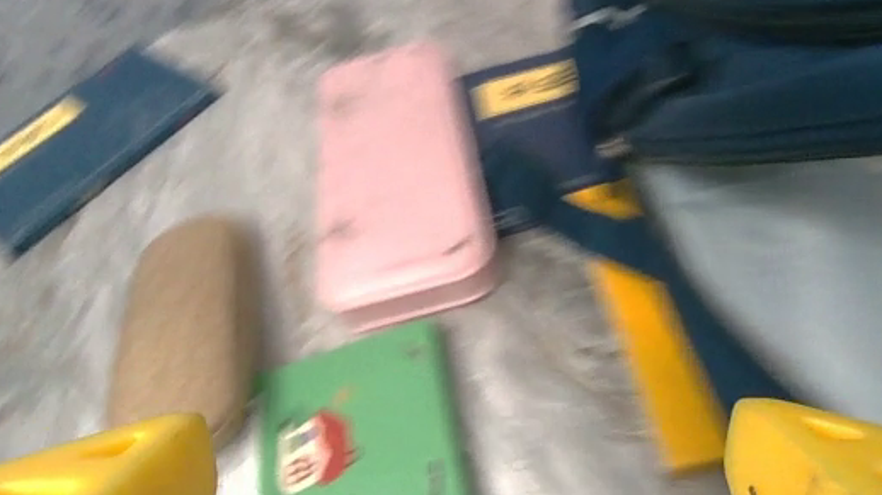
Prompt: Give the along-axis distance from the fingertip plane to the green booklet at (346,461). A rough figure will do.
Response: approximately 5 inches

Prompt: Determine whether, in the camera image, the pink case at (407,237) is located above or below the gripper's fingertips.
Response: above

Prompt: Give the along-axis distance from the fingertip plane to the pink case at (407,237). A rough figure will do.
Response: approximately 9 inches

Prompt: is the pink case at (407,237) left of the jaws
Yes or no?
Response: yes

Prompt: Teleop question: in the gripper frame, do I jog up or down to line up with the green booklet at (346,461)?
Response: down

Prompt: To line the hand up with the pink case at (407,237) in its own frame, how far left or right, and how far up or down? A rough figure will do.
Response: left by 1 inch, then down by 4 inches

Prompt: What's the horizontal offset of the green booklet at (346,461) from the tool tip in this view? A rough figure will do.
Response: left by 2 inches

